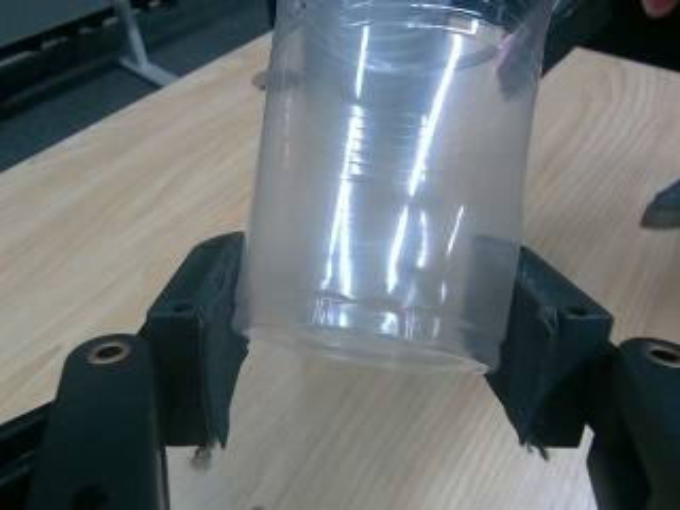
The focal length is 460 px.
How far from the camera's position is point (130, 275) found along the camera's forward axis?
30.4 cm

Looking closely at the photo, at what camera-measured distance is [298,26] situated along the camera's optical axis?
0.084 meters

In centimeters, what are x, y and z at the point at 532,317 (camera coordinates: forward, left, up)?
(8.2, -3.3, -1.1)

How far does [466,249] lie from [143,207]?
322 millimetres

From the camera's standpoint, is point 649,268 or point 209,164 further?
point 209,164

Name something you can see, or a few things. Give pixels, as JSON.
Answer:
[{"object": "clear plastic cup", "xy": [396, 192]}]

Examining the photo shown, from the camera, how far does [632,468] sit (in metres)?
0.068

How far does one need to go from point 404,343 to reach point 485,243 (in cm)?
2.3

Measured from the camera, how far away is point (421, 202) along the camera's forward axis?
79 millimetres

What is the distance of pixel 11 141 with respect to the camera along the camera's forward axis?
141.8 centimetres

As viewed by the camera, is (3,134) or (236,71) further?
(3,134)

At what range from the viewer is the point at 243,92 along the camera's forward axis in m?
0.465

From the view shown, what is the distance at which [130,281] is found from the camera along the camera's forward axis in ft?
0.985

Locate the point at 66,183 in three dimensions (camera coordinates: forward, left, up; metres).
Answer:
(0.368, 0.226, 0.059)

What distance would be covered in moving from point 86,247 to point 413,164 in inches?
12.26

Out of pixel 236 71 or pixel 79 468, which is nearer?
pixel 79 468

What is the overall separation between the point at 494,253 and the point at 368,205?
0.025m

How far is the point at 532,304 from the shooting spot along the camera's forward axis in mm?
83
